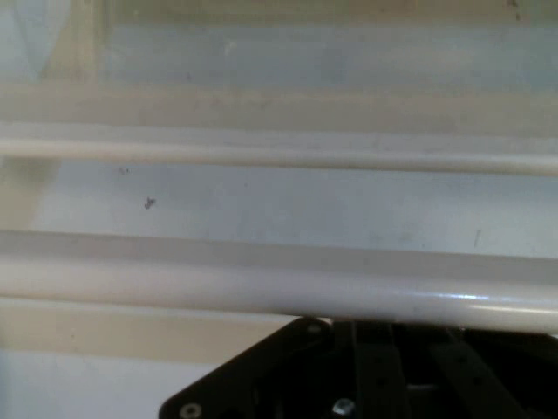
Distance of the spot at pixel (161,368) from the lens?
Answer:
The camera is 27.8 cm from the spot at pixel (161,368).
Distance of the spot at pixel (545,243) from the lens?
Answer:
The camera is 27.9 cm from the spot at pixel (545,243).
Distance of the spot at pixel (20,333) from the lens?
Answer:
The camera is 29.3 cm from the spot at pixel (20,333).
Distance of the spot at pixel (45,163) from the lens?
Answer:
The camera is 32.8 cm from the spot at pixel (45,163).
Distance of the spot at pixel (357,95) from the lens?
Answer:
The camera is 31.8 cm from the spot at pixel (357,95).
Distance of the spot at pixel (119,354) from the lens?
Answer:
The camera is 28.3 cm from the spot at pixel (119,354).
